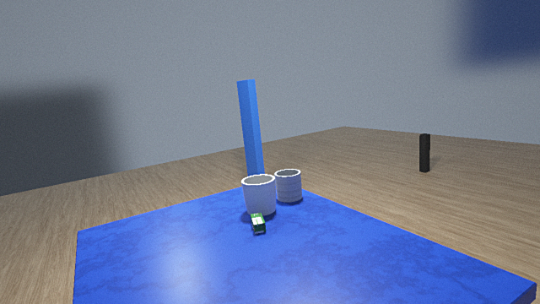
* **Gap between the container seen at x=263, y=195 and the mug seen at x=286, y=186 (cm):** 2.8 centimeters
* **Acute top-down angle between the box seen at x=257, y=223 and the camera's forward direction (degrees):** 10°
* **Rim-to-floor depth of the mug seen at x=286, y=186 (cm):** 7.1 centimeters
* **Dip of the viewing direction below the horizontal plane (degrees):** 12°
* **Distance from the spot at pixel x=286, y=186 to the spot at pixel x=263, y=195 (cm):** 9.9 centimeters
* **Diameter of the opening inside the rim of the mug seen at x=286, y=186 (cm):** 6.4 centimeters
